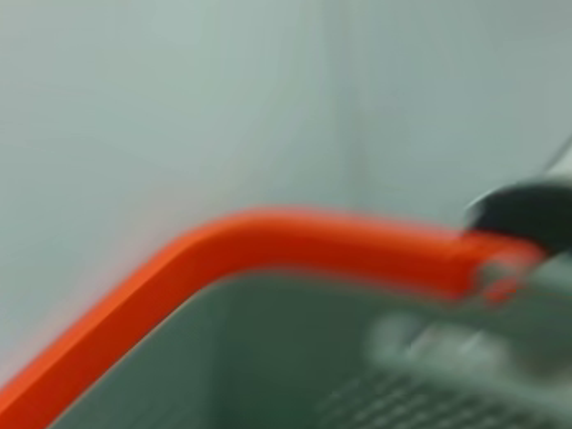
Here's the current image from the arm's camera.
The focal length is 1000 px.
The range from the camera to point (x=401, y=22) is 21.1 inches.
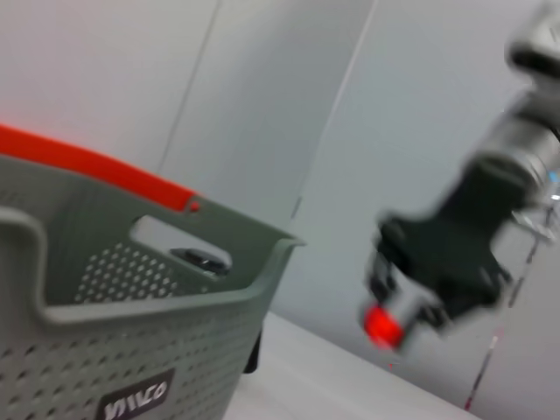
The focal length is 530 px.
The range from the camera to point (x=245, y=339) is 15.2 inches.
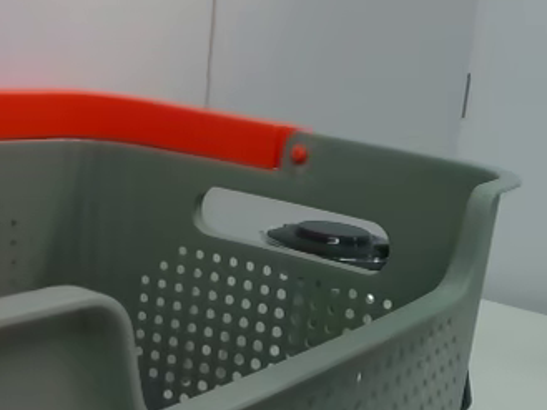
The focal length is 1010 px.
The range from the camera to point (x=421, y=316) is 13.2 inches.
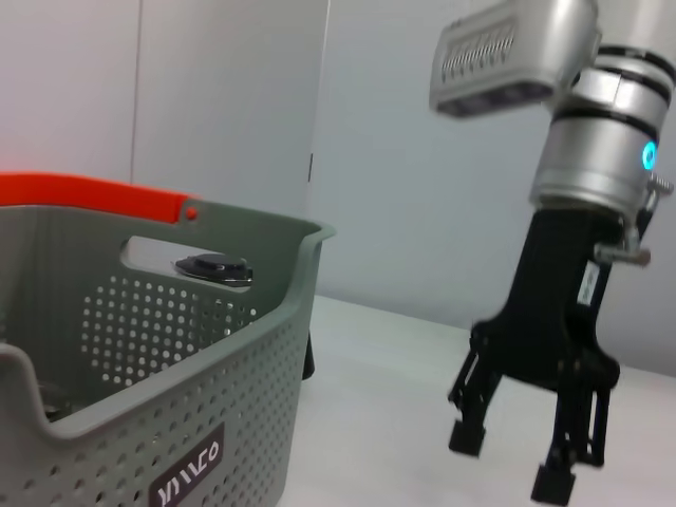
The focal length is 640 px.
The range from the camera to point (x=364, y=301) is 38.9 inches.
